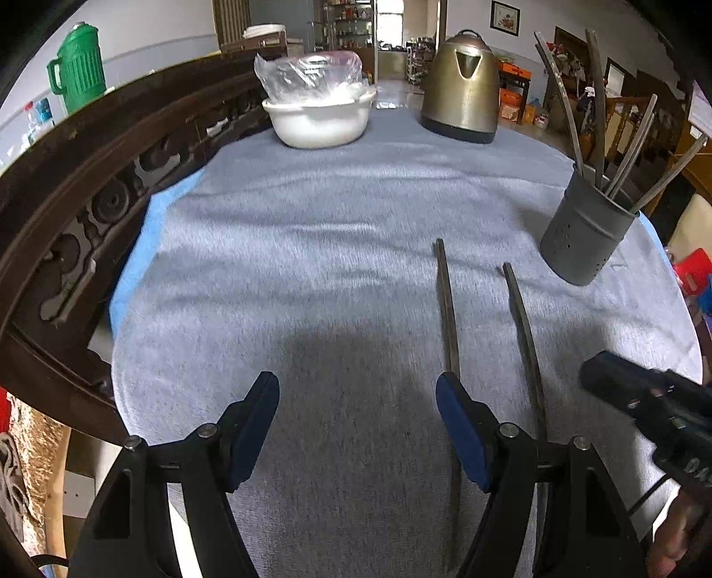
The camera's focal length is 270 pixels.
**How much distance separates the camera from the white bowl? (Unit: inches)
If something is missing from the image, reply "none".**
13 inches

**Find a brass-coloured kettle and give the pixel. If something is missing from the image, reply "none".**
x=461, y=85

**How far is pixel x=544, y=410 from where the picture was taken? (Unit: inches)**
6 inches

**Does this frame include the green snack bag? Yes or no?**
No

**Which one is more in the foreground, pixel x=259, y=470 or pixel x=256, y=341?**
Pixel x=259, y=470

